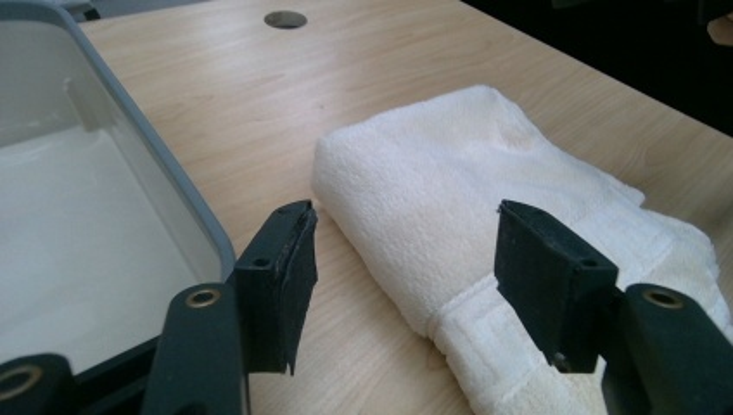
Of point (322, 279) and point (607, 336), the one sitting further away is point (322, 279).
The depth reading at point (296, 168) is 27.7 cm.
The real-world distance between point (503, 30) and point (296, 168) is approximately 35.6 cm.
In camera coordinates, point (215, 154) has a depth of 27.9 cm.
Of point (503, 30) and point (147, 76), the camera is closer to point (147, 76).
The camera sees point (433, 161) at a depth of 21.4 cm.
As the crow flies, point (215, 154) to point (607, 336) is 27.0 cm.
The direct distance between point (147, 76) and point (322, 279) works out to 26.2 cm.
